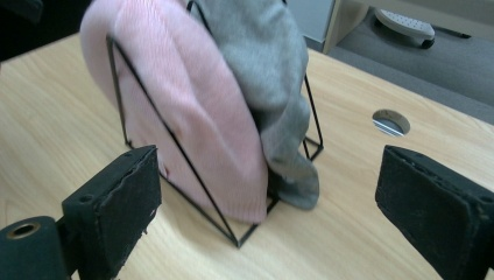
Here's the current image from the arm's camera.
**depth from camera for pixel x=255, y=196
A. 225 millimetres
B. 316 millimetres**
A

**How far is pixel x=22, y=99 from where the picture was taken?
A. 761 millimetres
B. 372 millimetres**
B

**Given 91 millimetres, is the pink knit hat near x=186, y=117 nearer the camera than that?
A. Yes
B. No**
B

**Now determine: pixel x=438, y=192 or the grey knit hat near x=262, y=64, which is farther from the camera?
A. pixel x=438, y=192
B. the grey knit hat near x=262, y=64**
B

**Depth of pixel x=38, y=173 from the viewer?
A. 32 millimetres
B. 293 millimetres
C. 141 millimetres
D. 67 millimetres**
B

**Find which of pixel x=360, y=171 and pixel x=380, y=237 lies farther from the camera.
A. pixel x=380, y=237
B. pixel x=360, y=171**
B

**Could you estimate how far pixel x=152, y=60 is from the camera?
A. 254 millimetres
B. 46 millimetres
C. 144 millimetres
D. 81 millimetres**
C

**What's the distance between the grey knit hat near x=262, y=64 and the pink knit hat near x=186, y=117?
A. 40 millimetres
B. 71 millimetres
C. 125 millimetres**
B

